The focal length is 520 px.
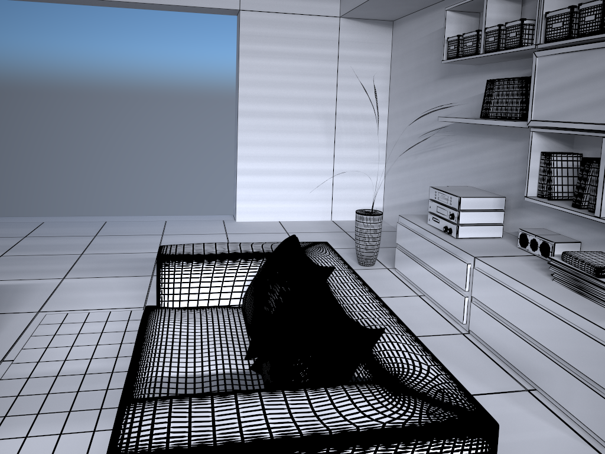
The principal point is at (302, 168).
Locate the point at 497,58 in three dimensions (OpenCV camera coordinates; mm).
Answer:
(1290, -732, 3440)

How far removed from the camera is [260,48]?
545cm

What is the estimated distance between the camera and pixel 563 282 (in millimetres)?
2503

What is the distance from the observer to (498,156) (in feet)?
12.1

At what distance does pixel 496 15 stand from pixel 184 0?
3152mm

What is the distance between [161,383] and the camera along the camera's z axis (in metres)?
1.78

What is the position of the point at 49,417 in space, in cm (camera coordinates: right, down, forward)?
(-101, 99, 207)

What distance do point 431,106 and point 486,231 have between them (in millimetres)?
1704

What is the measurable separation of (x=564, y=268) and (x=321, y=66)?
3.65 metres

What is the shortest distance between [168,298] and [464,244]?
181 centimetres

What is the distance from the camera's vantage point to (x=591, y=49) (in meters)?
2.42

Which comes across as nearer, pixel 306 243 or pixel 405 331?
pixel 405 331

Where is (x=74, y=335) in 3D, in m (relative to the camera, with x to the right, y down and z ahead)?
(-1.22, 0.89, 2.79)

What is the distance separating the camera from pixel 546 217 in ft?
10.4

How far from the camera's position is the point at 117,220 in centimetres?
552

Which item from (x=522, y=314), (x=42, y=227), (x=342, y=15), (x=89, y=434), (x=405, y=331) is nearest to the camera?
(x=405, y=331)

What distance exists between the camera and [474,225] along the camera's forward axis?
11.0 feet

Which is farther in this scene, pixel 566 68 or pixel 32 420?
pixel 566 68

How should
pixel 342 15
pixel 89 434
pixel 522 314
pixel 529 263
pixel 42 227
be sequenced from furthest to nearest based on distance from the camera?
pixel 342 15
pixel 42 227
pixel 529 263
pixel 522 314
pixel 89 434

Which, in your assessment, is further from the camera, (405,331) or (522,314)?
(522,314)

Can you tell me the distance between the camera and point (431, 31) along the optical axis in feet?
15.6

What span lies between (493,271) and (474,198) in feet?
2.17

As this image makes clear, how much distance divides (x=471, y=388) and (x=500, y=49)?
1975 millimetres
